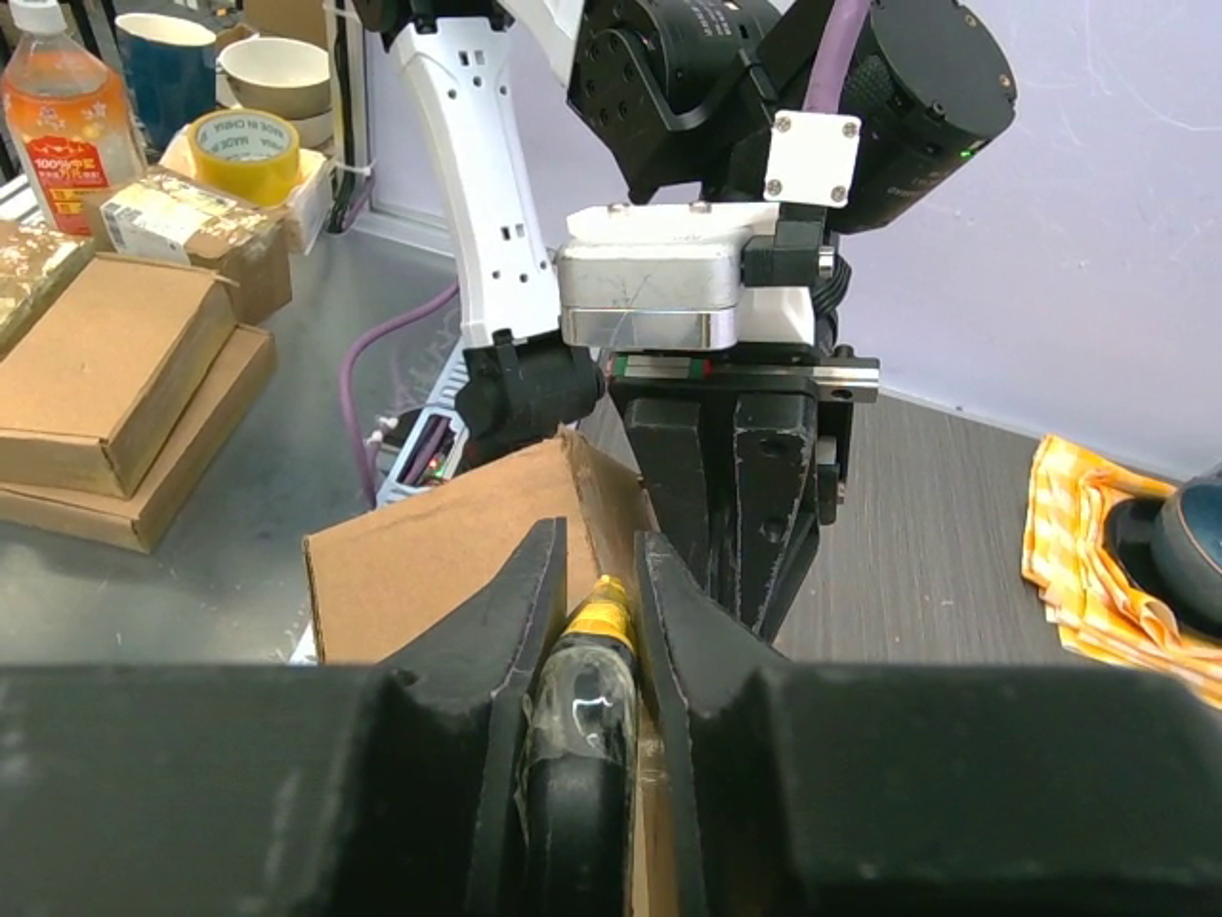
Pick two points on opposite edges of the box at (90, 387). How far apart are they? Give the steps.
Actual span ≈ 18.4 cm
Endpoints: (32, 484), (166, 265)
Span in the image = √((166 − 32)² + (484 − 265)²) = 257 px
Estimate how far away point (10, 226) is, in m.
0.570
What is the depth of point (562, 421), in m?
0.513
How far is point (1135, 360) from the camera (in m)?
0.761
